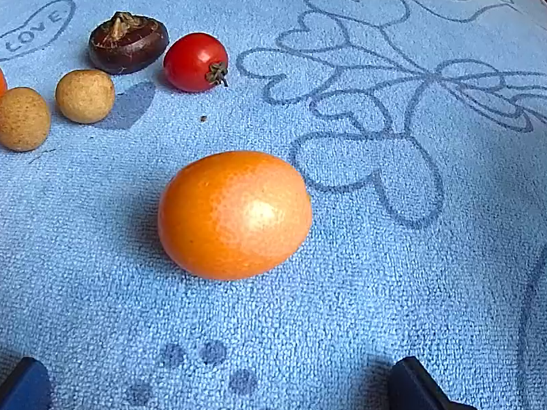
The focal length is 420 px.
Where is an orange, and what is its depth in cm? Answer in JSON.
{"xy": [236, 213], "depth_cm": 10.6}
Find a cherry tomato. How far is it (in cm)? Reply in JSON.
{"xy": [194, 63], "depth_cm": 16.8}
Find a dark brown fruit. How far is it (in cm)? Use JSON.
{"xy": [123, 45], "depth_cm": 18.2}
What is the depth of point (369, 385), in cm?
10.6
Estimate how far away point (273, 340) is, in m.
0.12
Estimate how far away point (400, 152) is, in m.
0.15
